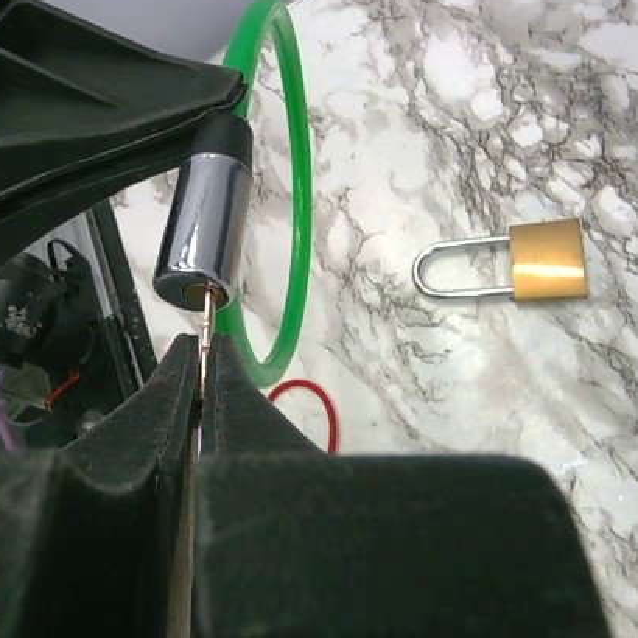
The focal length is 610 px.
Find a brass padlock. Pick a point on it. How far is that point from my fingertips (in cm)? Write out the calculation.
Where the fingertips would meet: at (207, 348), depth ≈ 14.9 cm
Brass padlock: at (548, 252), depth ≈ 41.4 cm
Forward = object depth − fingertip depth = 41.4 − 14.9 = 26.5 cm
Right of the fingertips ≈ 22.1 cm
Down from the fingertips ≈ -3.0 cm
Total distance = √(forward² + right² + down²) = √(26.5² + 22.1² + (-3.0)²) = 34.6 cm
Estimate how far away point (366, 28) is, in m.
0.596
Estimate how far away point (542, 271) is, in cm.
41.2
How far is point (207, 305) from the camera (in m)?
0.155
